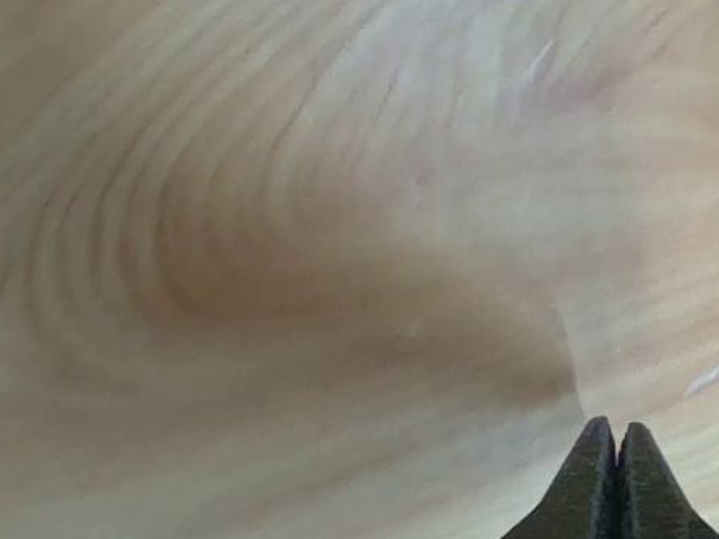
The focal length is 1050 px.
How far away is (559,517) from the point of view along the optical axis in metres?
0.10

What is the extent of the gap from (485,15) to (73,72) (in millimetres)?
44

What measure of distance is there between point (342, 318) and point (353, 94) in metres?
0.03

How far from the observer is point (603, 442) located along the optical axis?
0.13 metres

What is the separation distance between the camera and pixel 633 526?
3.82 inches

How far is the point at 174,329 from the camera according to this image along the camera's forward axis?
0.431 feet

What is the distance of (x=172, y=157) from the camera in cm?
12.3

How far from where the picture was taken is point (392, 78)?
125 mm

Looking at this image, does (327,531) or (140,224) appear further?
(327,531)

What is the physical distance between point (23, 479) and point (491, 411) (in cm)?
5.9

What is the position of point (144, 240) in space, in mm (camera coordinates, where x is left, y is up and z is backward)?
(23, 3, -126)

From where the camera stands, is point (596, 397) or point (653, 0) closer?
point (653, 0)

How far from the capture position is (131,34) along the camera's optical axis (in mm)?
116

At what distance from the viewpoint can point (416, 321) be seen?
0.14m

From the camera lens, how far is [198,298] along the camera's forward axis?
0.428 feet

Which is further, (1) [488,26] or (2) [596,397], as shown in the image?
(2) [596,397]

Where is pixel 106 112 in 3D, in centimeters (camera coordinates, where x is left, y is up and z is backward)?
(2.5, 1.6, -11.9)

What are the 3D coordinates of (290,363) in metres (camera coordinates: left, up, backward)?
(0.008, -0.012, -0.138)

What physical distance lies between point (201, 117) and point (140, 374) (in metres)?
0.03

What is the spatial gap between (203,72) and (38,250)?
0.03 m
